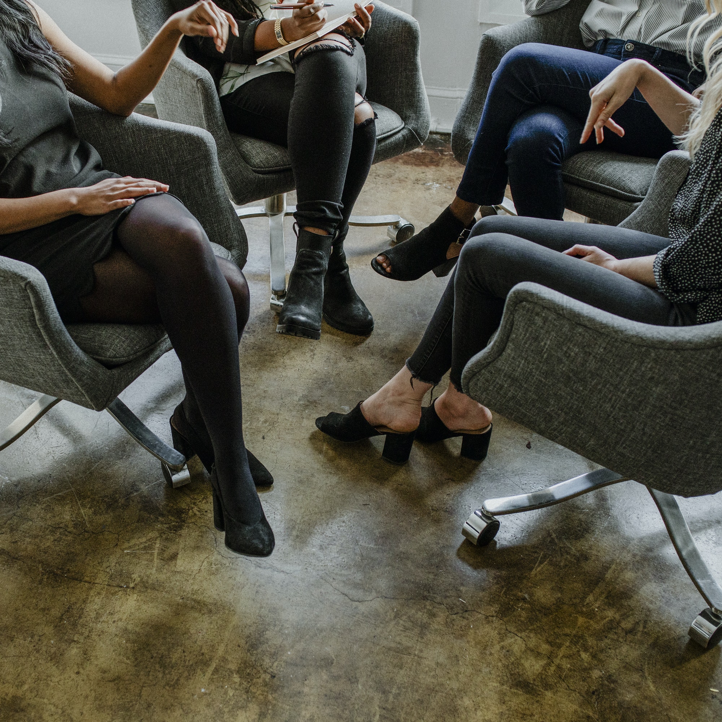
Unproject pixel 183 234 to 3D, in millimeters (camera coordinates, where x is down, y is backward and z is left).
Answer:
(-224, -1083, 313)

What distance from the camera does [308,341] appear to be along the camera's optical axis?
1878mm

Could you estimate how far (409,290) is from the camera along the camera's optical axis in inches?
83.7

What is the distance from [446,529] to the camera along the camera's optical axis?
1361 millimetres

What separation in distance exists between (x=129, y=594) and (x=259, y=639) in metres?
0.27

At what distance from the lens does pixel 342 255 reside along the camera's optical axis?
1875 mm

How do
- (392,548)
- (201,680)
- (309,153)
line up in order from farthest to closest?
(309,153), (392,548), (201,680)

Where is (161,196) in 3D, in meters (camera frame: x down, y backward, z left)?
(-0.33, -1.22, 0.40)

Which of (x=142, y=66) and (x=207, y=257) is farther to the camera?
(x=142, y=66)

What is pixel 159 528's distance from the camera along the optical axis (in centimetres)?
131

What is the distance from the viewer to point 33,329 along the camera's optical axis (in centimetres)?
99

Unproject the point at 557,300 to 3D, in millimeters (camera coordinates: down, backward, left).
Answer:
(-89, -898, -288)

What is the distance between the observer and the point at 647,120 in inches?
64.1

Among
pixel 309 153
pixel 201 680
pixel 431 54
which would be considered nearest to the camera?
pixel 201 680

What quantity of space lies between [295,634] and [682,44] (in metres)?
1.83

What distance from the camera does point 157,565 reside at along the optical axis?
1240 mm

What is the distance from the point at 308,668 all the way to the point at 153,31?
163cm

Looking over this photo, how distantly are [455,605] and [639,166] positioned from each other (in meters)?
1.21

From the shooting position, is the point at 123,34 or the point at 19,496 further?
the point at 123,34

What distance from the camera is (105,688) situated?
1.05m

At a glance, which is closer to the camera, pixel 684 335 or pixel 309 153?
pixel 684 335

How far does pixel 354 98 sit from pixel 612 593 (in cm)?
134

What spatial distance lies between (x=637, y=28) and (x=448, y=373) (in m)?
1.16
